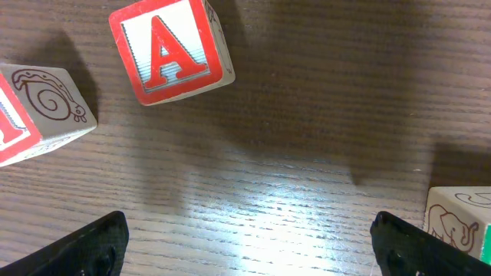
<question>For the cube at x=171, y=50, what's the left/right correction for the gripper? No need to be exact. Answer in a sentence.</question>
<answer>I need to move sideways to line up with the cube at x=171, y=50, and the move is 2 cm to the left.</answer>
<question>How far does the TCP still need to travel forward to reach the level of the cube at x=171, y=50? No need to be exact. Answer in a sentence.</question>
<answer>The cube at x=171, y=50 lies ahead of the gripper tips, along the gripper axis, by 1 cm.</answer>
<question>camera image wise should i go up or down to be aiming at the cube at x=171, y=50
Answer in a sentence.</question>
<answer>Going by the hand-eye camera, the hand must shift toward the cube at x=171, y=50 up.</answer>
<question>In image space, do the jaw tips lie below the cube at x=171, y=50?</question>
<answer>Yes.</answer>
